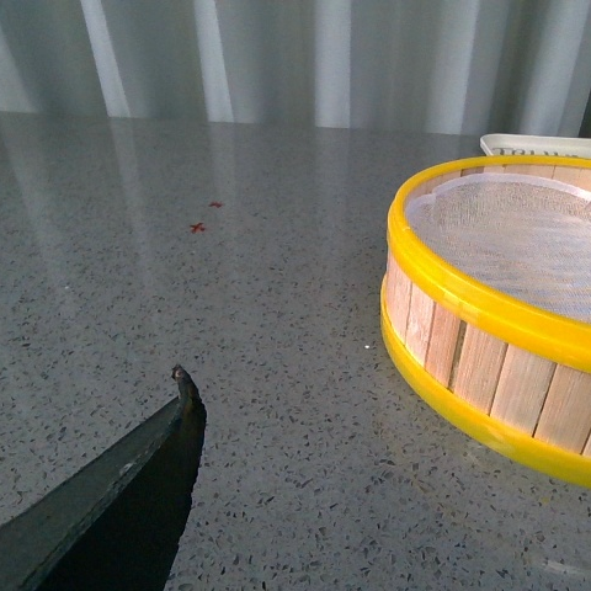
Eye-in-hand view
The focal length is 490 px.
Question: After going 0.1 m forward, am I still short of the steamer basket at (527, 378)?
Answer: no

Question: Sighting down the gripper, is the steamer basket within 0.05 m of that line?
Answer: no

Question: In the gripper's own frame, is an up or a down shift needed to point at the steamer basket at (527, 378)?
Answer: down

